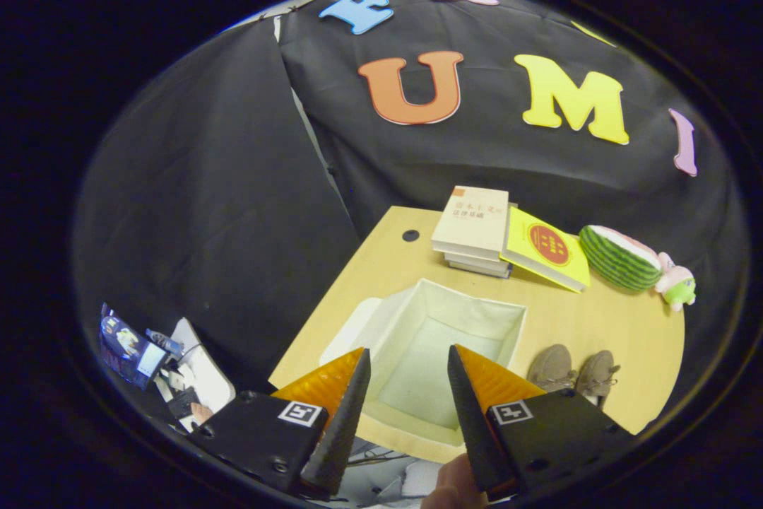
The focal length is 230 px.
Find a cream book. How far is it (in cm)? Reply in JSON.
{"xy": [468, 234], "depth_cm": 53.8}
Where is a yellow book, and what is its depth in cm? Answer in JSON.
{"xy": [540, 248], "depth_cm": 50.2}
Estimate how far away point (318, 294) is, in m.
1.060
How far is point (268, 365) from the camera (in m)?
0.903
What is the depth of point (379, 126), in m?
0.682
